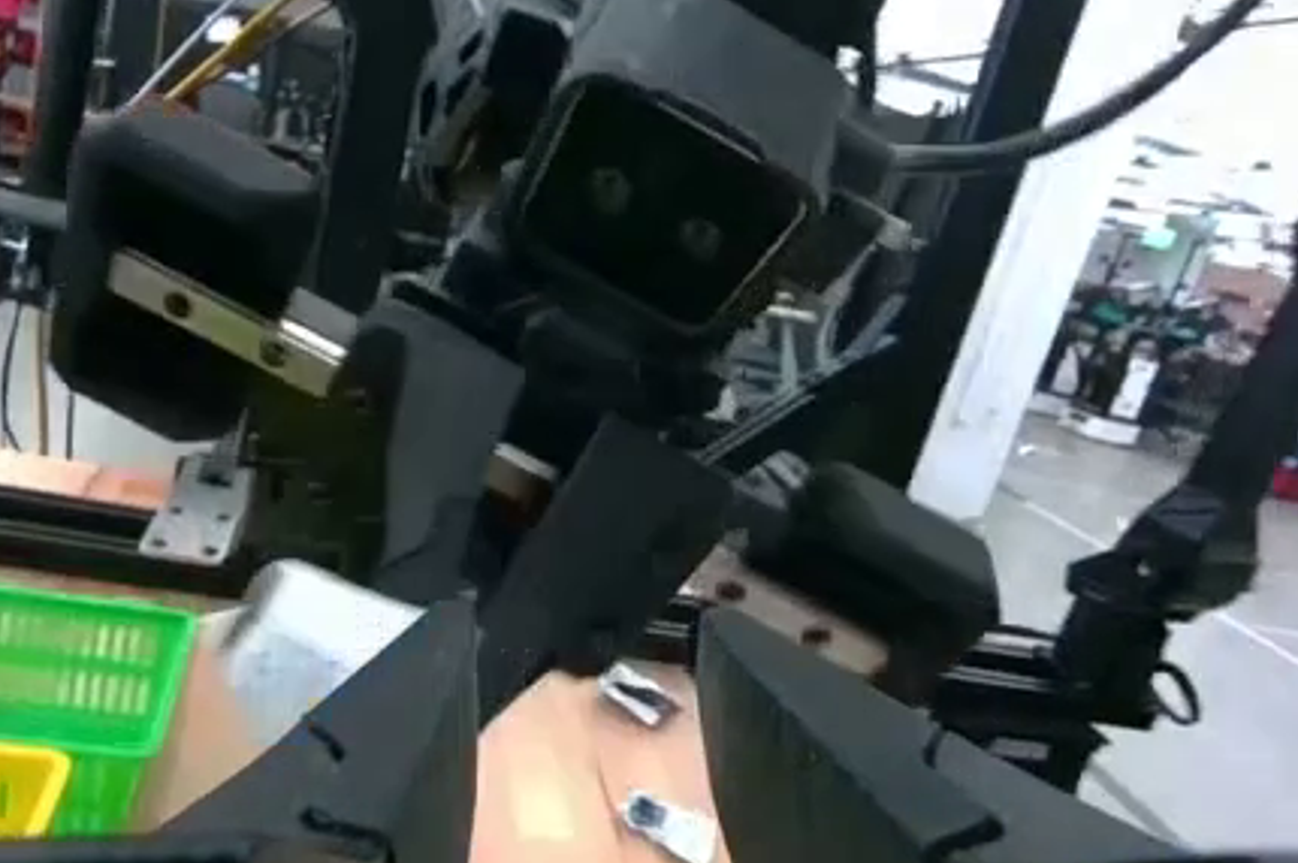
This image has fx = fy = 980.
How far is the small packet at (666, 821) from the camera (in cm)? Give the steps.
Actual span ≈ 4.7 cm
Edge pixels: (629, 798), (713, 851)
Apparent span = sqrt((713 - 629)^2 + (851 - 798)^2) = 99 px
Distance = focal length * actual span / apparent span = 980 * 4.7 / 99 = 46.5 cm
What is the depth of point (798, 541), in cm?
19.3
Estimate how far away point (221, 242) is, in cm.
18.0
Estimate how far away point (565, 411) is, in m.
0.189
